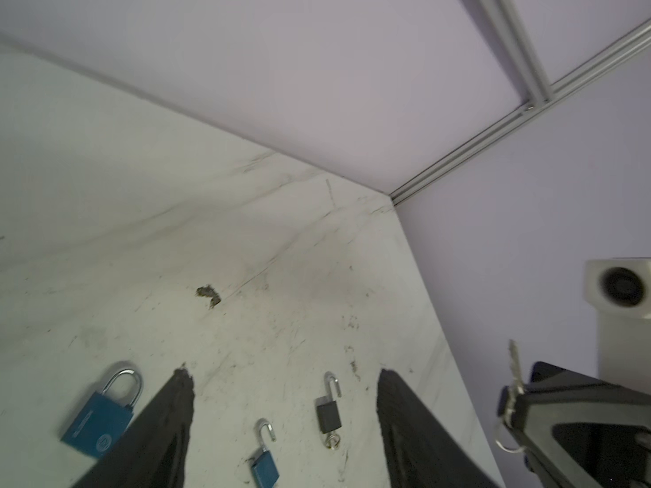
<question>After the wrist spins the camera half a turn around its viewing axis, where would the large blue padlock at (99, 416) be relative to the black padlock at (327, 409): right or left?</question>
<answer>Right.</answer>
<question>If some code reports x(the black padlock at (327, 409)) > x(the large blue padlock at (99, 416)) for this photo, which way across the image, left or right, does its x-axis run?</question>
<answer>Right.</answer>
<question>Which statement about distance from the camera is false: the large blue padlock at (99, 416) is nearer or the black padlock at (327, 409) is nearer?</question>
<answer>The black padlock is nearer.</answer>
